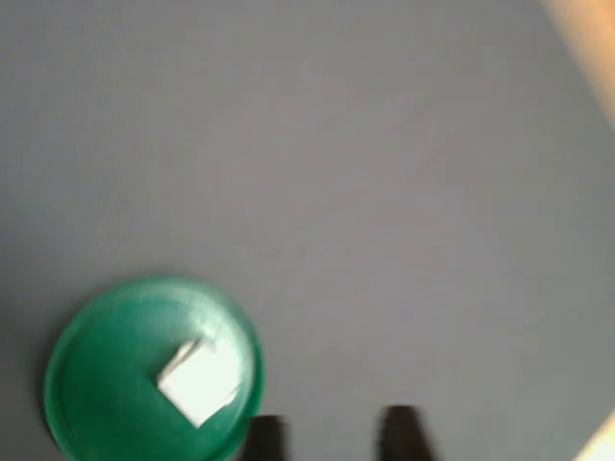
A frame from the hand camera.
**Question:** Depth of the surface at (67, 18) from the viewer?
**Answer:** Roughly 229 millimeters.

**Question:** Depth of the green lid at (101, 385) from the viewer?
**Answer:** Roughly 244 millimeters.

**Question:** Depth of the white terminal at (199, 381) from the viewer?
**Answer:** Roughly 257 millimeters.

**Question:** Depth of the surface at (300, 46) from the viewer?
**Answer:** Roughly 259 millimeters.

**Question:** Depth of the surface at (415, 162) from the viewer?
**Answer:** Roughly 285 millimeters.

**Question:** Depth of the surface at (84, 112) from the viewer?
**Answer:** Roughly 235 millimeters.

